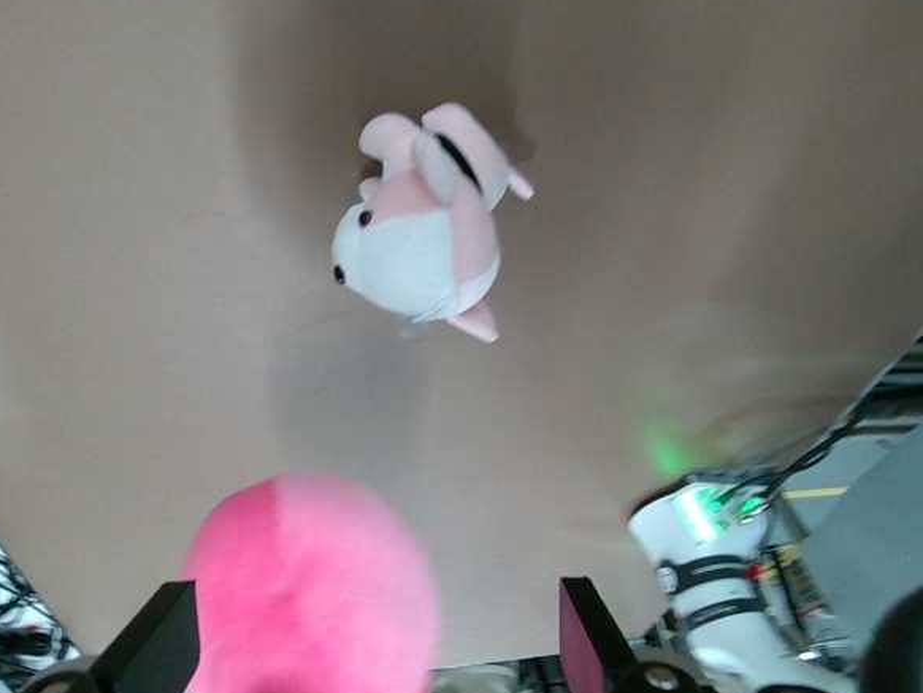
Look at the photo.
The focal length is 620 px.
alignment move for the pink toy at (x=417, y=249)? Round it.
right 0 inches / up 4 inches
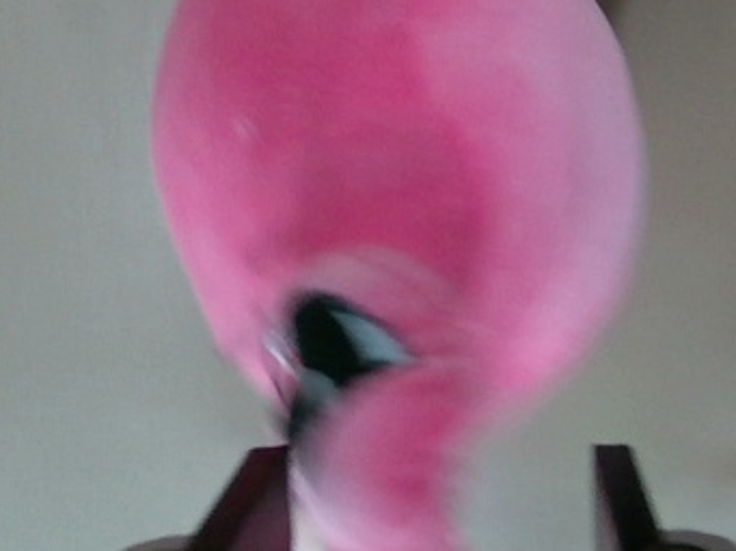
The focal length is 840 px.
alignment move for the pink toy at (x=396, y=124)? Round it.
left 0 inches / up 3 inches
